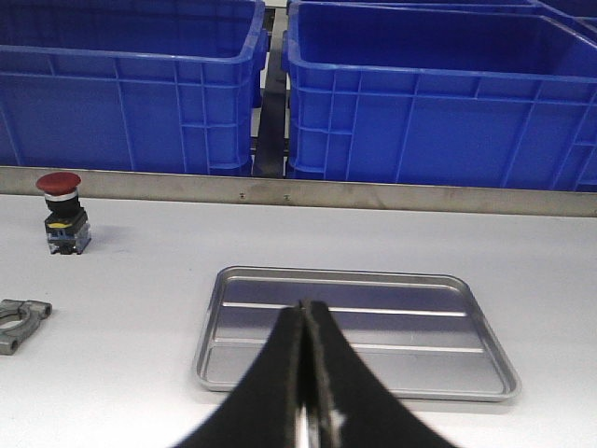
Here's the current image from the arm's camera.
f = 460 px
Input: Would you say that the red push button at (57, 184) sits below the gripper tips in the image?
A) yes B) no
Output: B)
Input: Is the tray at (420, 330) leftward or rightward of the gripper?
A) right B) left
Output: A)
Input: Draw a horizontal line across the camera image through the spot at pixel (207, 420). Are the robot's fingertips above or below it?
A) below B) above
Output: B)
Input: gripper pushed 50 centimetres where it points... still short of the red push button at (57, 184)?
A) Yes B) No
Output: B)
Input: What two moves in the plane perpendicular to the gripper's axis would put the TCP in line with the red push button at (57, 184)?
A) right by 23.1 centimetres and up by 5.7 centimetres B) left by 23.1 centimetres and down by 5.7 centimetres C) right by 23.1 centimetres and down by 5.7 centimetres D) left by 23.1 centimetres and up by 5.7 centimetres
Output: B)
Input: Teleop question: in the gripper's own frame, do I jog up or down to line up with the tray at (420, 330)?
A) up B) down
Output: B)
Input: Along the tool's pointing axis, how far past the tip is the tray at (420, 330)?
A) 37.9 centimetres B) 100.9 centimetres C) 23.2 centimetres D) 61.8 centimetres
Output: C)
